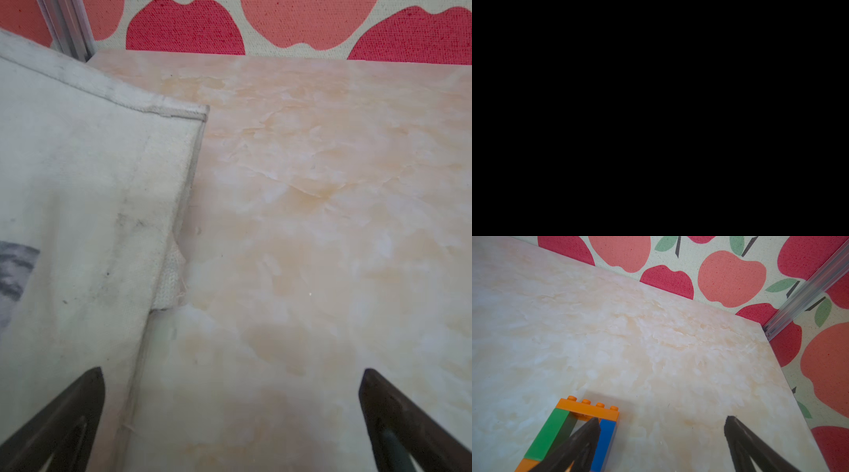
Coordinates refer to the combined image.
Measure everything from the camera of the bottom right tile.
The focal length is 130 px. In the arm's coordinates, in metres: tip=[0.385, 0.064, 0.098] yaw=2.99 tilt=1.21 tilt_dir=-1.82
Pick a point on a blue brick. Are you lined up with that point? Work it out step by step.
Blue brick: pixel (606, 436)
Where the gripper would land, going straight down: (645, 445)
Error right in the image ≈ -0.043 m
Error up in the image ≈ 0.002 m
Image right, in the arm's axes = (cos(yaw), sin(yaw)) = (cos(2.99), sin(2.99)) = (-0.989, 0.151)
Image up, in the arm's axes = (-sin(yaw), cos(yaw)) = (-0.151, -0.989)
Move = error right * image right + error up * image up = -0.043 * (-0.989, 0.151) + 0.002 * (-0.151, -0.989) = (0.042, -0.008) m
Goal = tip + move = (0.385, 0.064) + (0.042, -0.008) = (0.427, 0.056) m
Distance to move = sqrt(0.042^2 + (-0.008)^2) = 0.043 m
Lined up (within 0.02 m)? 0.043 >= 0.02, so no
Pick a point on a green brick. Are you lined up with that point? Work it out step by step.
Green brick: pixel (550, 434)
Where the gripper would land, going straight down: (645, 445)
Error right in the image ≈ -0.093 m
Error up in the image ≈ 0.001 m
Image right, in the arm's axes = (cos(yaw), sin(yaw)) = (cos(2.99), sin(2.99)) = (-0.989, 0.151)
Image up, in the arm's axes = (-sin(yaw), cos(yaw)) = (-0.151, -0.989)
Move = error right * image right + error up * image up = -0.093 * (-0.989, 0.151) + 0.001 * (-0.151, -0.989) = (0.092, -0.015) m
Goal = tip + move = (0.385, 0.064) + (0.092, -0.015) = (0.477, 0.049) m
Distance to move = sqrt(0.092^2 + (-0.015)^2) = 0.093 m
Lined up (within 0.02 m)? 0.093 >= 0.02, so no
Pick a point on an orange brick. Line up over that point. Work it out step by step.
Orange brick: pixel (588, 408)
Where the gripper would land, going straight down: (645, 445)
Error right in the image ≈ -0.068 m
Error up in the image ≈ 0.025 m
Image right, in the arm's axes = (cos(yaw), sin(yaw)) = (cos(2.99), sin(2.99)) = (-0.989, 0.151)
Image up, in the arm's axes = (-sin(yaw), cos(yaw)) = (-0.151, -0.989)
Move = error right * image right + error up * image up = -0.068 * (-0.989, 0.151) + 0.025 * (-0.151, -0.989) = (0.063, -0.035) m
Goal = tip + move = (0.385, 0.064) + (0.063, -0.035) = (0.448, 0.029) m
Distance to move = sqrt(0.063^2 + (-0.035)^2) = 0.072 m
Lined up to begin with (within 0.02 m)? 0.072 >= 0.02, so no
